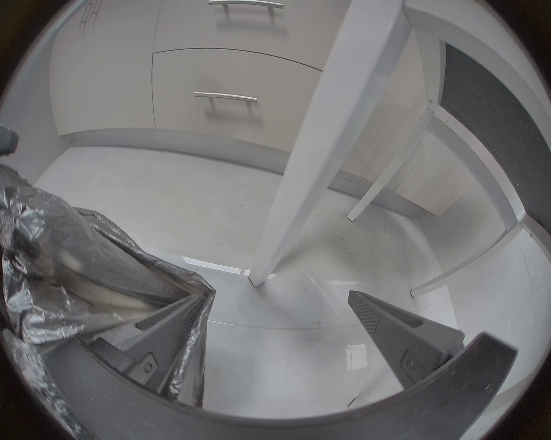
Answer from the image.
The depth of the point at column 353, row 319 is 10 inches.
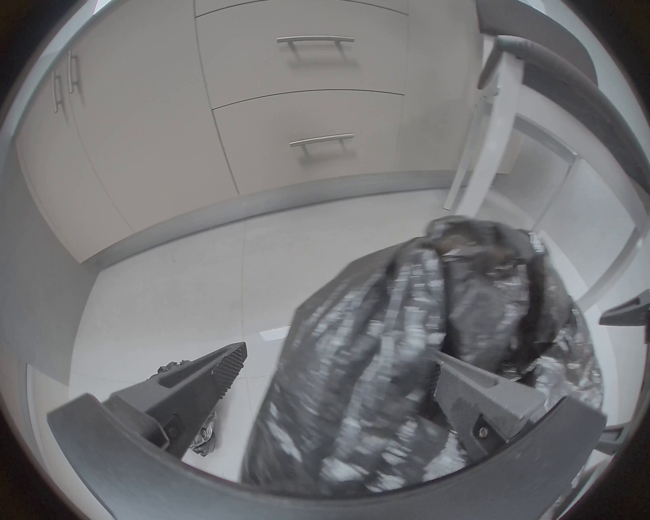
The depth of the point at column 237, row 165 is 14 inches.
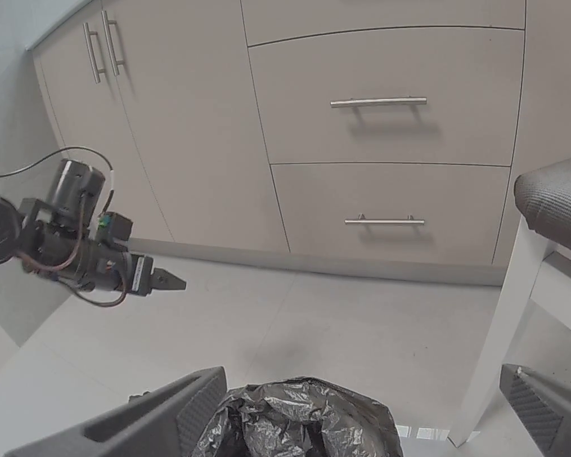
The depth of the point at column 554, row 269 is 5 inches.
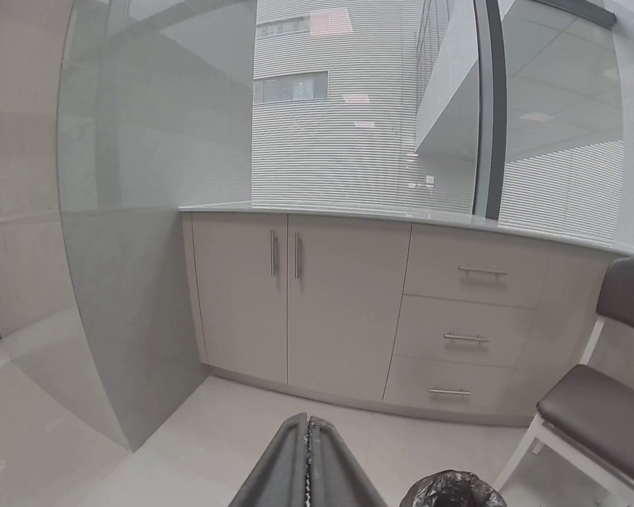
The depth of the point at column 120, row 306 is 27 inches.
